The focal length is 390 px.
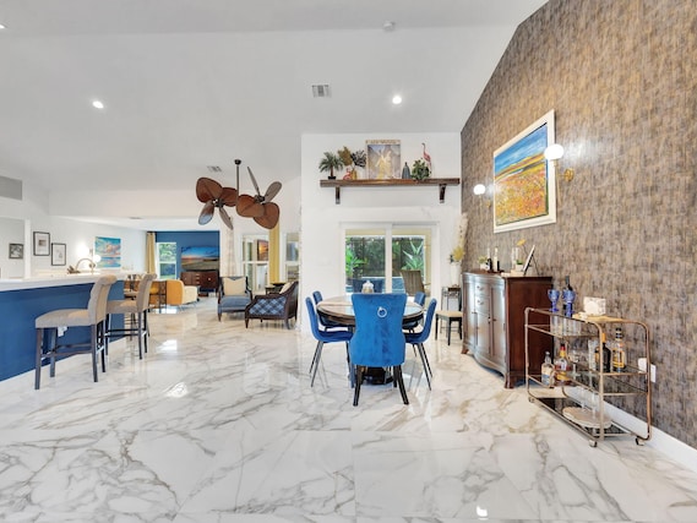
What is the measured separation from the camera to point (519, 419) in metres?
2.91

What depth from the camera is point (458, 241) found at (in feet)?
19.1

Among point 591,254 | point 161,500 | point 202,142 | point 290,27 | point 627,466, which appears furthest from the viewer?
point 202,142

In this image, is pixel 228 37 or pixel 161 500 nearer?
pixel 161 500

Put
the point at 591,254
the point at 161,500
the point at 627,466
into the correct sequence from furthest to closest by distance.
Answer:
the point at 591,254 → the point at 627,466 → the point at 161,500

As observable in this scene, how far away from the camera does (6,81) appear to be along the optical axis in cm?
475

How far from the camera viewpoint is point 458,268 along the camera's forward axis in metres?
6.05

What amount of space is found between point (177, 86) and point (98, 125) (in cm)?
181

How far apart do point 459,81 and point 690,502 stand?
15.0 feet

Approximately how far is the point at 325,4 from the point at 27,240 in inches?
317

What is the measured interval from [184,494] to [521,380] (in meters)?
3.08

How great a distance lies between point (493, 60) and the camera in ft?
15.4

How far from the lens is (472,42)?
4.41 meters

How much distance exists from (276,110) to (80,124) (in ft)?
9.90

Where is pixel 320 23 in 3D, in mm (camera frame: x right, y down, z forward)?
(-283, -2339, 3847)

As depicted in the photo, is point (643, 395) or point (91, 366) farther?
point (91, 366)

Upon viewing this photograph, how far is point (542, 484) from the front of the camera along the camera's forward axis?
6.77ft

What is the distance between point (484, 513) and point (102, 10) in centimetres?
479

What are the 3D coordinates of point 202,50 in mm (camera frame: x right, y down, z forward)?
(-1621, -2336, 4282)

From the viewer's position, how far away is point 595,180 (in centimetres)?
304

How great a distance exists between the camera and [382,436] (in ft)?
8.46

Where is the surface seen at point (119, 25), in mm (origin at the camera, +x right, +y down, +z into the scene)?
(-2227, -2295, 3716)
